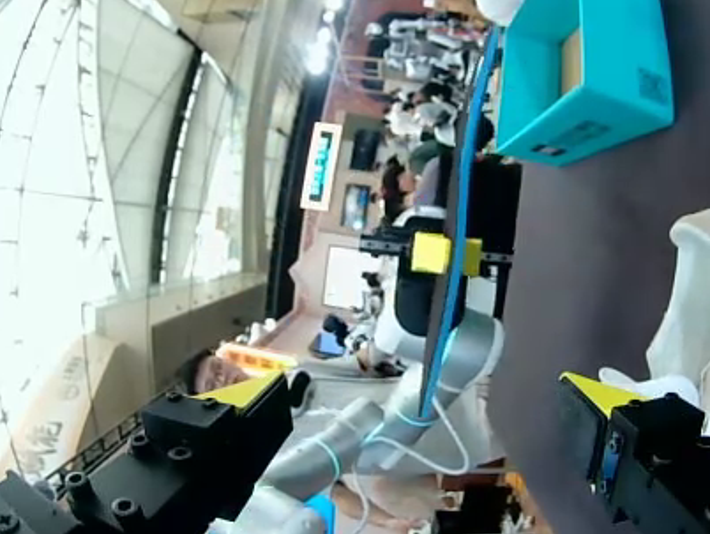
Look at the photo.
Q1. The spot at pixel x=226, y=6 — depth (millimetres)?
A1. Approximately 5031mm.

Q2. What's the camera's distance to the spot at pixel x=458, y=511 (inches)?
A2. 86.9in, roughly.

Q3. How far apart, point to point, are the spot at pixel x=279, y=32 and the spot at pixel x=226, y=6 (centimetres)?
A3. Straight line: 119.3cm.

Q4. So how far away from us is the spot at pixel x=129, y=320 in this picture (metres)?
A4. I'd estimate 4.977m.

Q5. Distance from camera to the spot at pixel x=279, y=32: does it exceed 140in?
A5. yes

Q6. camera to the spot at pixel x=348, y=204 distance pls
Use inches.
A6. Somewhere near 287.1in.

